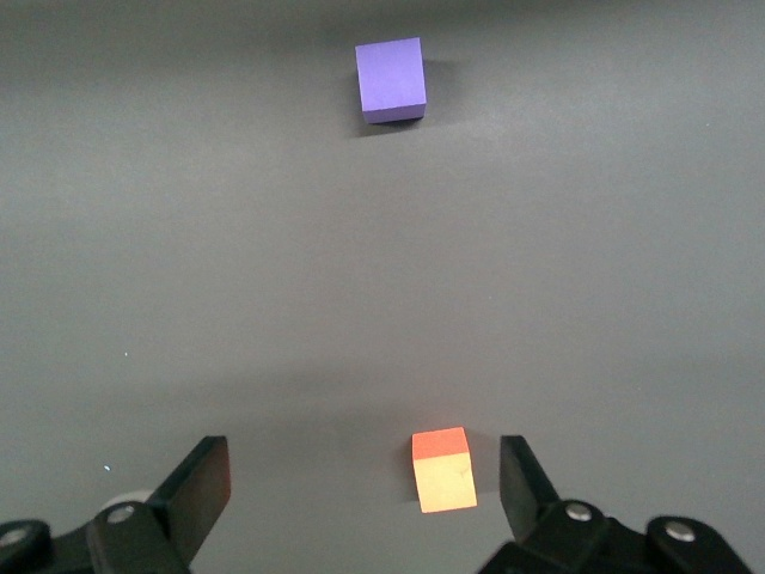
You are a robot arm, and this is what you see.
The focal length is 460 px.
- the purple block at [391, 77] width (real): 2.4 inches
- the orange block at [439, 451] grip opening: 2.3 inches
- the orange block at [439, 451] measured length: 3.3 inches
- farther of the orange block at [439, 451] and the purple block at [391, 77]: The orange block
